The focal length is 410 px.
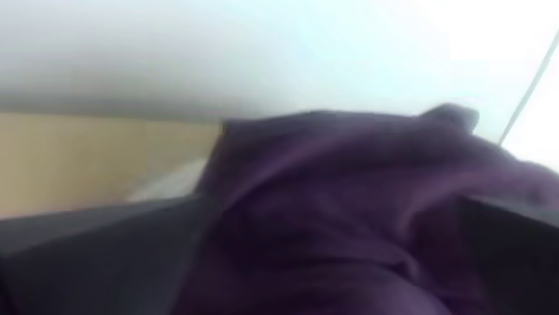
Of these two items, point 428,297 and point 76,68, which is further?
point 76,68

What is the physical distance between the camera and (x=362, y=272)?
0.141 m

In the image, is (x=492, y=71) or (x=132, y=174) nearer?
(x=132, y=174)

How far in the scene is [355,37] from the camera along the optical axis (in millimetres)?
480

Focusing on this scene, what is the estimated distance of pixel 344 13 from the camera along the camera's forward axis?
0.454 m

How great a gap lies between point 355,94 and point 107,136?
33.0 centimetres

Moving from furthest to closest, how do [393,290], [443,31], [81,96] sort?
[81,96], [443,31], [393,290]

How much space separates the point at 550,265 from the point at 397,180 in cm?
10.7

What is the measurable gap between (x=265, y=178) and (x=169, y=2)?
0.347m

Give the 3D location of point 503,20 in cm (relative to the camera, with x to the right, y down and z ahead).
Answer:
(29.5, -17.7, 45.7)

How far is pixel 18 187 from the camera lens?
1.129ft

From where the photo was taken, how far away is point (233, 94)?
21.38 inches

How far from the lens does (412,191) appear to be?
0.165 metres

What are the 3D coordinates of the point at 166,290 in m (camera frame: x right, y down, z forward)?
(-0.028, 0.033, 0.093)

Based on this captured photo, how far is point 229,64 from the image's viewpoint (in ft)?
1.663

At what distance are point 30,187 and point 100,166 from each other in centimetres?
7.8

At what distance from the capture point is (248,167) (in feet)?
0.565

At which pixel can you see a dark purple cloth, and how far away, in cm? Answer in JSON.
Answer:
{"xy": [326, 270], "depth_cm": 14.4}
